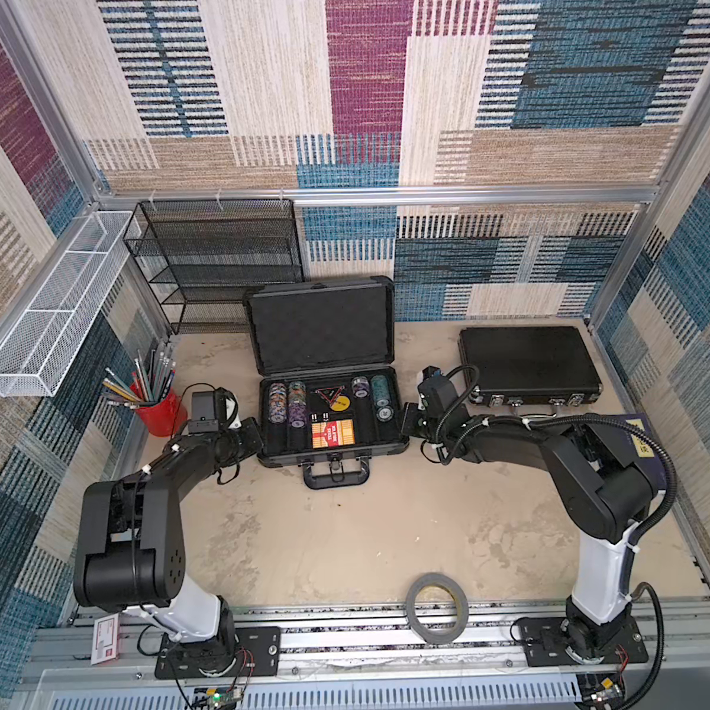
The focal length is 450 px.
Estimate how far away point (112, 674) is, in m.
0.738
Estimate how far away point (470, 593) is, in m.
0.809
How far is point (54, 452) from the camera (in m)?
0.828
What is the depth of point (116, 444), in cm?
103.1
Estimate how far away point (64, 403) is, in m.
0.855
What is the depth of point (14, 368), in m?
0.691
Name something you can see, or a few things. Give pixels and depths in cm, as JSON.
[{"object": "grey tape roll", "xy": [429, 635], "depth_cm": 74.1}, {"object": "black wire mesh shelf", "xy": [184, 242], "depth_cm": 106.2}, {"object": "bundle of coloured pencils", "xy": [151, 381], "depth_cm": 97.8}, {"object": "white wire mesh basket", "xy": [34, 359], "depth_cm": 71.4}]
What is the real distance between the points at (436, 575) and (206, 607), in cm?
41.0
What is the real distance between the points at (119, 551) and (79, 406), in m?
0.540
